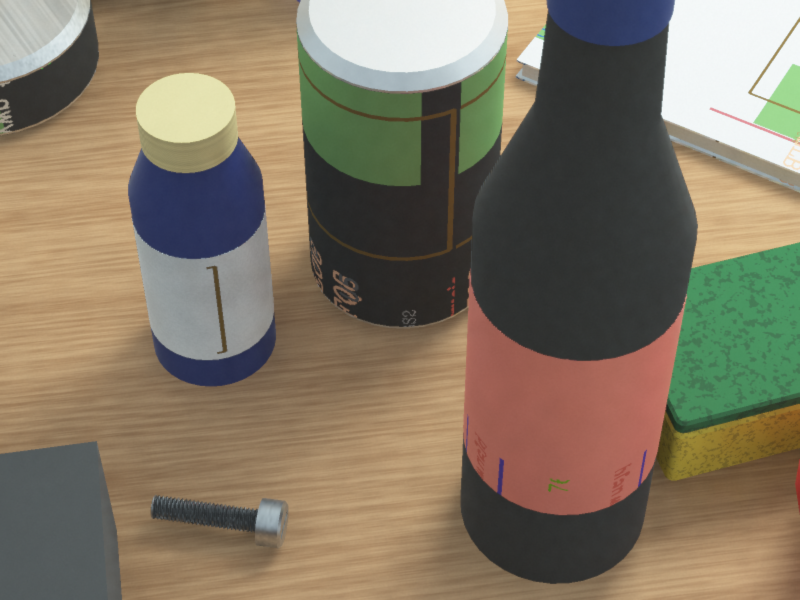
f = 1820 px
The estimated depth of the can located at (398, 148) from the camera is 56.4cm.
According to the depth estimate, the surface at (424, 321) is 63.1cm from the camera.
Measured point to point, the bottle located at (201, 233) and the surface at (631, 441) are 14.7cm apart.
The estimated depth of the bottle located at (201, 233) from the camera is 56.2cm.
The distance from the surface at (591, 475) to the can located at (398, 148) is 11.9cm.
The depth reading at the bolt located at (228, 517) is 57.6cm.
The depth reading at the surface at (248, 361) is 61.9cm.
